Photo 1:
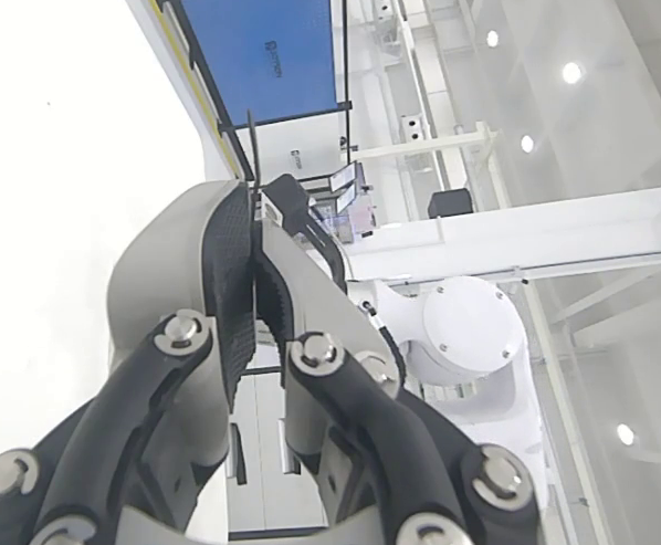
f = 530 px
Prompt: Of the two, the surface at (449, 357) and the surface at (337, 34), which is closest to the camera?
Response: surface at (449, 357)

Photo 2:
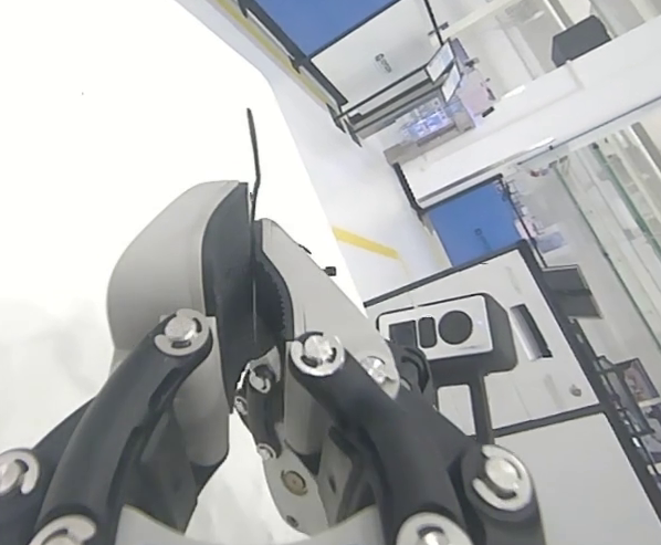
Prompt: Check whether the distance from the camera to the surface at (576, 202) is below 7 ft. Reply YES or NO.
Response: NO.

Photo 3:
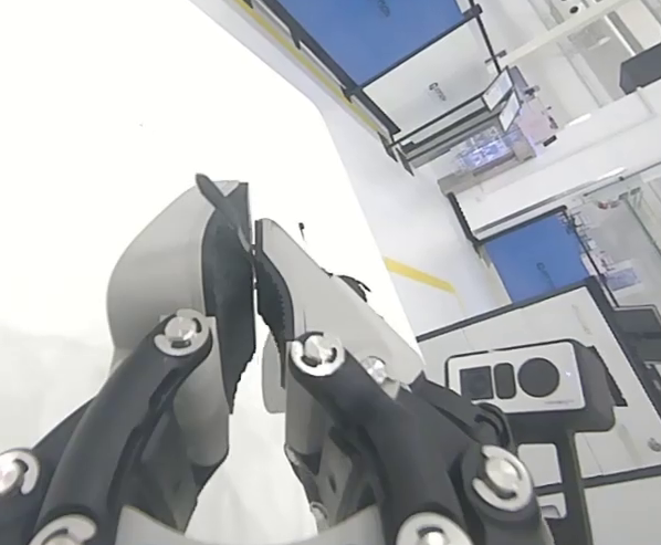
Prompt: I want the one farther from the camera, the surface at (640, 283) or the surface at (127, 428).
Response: surface at (640, 283)

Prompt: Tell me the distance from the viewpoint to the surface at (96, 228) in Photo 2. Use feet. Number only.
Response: 0.9

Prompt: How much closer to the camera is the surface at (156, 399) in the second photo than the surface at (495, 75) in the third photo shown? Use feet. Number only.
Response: 12.6

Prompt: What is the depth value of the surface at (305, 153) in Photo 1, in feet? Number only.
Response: 13.3

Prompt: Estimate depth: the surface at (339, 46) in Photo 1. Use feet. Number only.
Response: 10.0

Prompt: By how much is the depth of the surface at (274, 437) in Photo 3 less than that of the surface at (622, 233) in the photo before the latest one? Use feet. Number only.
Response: 16.3

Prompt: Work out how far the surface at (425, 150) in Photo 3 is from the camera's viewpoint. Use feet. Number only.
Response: 13.5

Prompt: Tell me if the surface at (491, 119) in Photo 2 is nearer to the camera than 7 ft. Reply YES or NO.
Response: NO.

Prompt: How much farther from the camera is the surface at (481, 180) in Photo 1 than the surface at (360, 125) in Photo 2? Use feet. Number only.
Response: 6.1

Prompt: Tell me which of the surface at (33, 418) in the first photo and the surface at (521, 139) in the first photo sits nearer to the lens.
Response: surface at (33, 418) in the first photo

